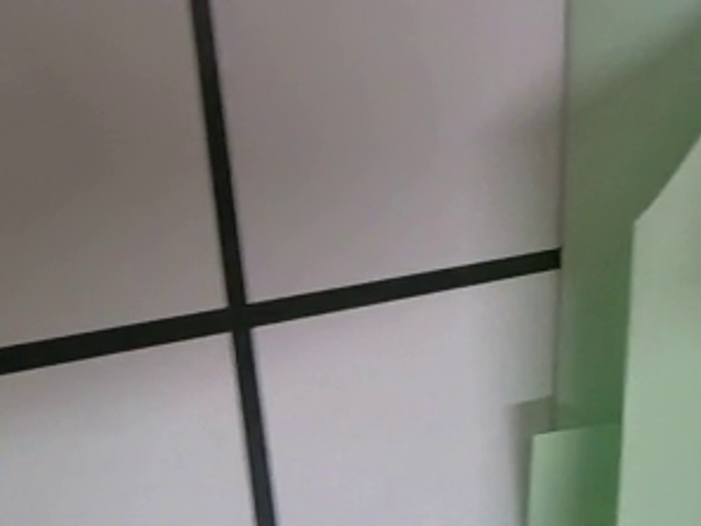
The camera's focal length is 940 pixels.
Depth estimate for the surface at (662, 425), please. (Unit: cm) About 19.2 cm from the camera.
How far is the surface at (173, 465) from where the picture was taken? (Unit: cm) Somewhere near 15.0 cm.
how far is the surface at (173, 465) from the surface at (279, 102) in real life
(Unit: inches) Just about 2.4 in.
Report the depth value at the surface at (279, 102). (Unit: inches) Looks like 6.2 in.
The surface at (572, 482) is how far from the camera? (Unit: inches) I'd say 7.3 in.
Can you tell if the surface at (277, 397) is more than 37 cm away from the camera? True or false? False
